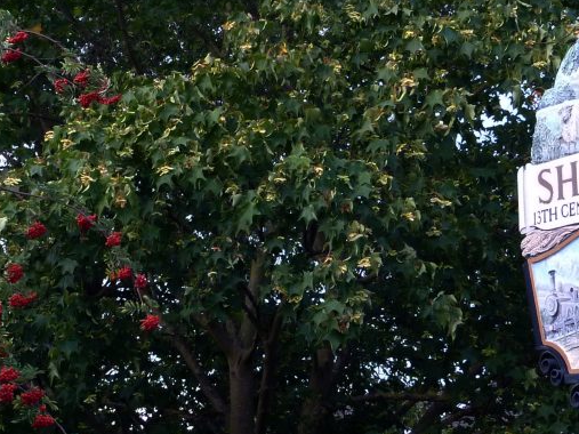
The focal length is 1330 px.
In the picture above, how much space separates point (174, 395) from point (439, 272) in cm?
392

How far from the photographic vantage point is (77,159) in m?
10.1

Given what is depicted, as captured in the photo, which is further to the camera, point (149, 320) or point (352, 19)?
point (352, 19)

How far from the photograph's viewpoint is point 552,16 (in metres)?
10.6

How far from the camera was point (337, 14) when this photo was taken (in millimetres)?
11112

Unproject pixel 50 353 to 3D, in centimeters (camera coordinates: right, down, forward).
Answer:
(-188, 108, 1043)

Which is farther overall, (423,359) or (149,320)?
(423,359)

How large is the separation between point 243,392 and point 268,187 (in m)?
3.40

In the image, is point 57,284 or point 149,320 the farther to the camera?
point 57,284

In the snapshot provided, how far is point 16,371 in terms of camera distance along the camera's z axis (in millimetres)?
7254

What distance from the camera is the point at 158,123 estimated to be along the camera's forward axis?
10.2 m

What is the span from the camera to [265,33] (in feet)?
36.5

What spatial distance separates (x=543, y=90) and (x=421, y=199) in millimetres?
1261

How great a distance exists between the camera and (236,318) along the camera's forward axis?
12648 millimetres

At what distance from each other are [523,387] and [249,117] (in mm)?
3210

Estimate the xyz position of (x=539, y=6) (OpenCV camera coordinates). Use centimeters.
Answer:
(200, -168, 1059)

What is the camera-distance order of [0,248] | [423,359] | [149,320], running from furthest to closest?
[423,359]
[0,248]
[149,320]

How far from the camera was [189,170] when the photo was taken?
32.4 feet

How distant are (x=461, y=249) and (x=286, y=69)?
2.29 metres

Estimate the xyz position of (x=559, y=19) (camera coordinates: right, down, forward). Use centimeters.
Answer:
(215, -157, 1060)

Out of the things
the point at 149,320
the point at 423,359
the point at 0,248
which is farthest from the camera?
the point at 423,359

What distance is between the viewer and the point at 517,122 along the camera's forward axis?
469 inches

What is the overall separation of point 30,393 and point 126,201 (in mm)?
2558
